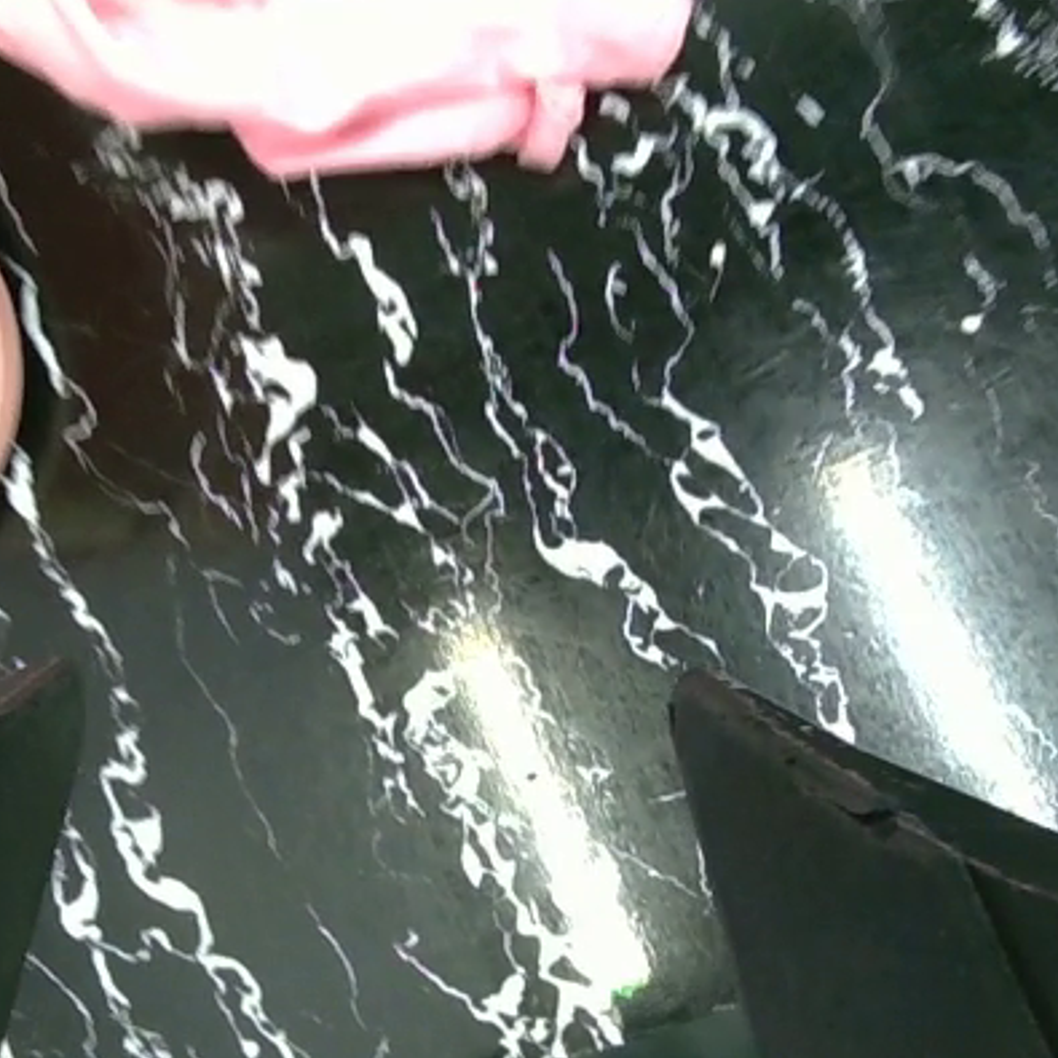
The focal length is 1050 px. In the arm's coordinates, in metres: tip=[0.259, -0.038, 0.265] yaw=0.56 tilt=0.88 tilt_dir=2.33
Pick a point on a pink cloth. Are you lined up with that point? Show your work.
Pink cloth: at (352, 30)
Spot straight below the gripper: (537, 594)
Error right in the image ≈ -0.058 m
Error up in the image ≈ 0.190 m
Image right, in the arm's axes = (cos(yaw), sin(yaw)) = (cos(0.56), sin(0.56)) = (0.847, 0.531)
Image up, in the arm's axes = (-sin(yaw), cos(yaw)) = (-0.531, 0.847)
Move = error right · image right + error up · image up = -0.058 · (0.847, 0.531) + 0.190 · (-0.531, 0.847) = (-0.150, 0.130) m
Goal = tip + move = (0.259, -0.038) + (-0.150, 0.130) = (0.109, 0.092) m
Length of the move = √((-0.150)² + 0.130²) = 0.198 m
Lined up (within 0.02 m)? 0.198 ≥ 0.02, so no
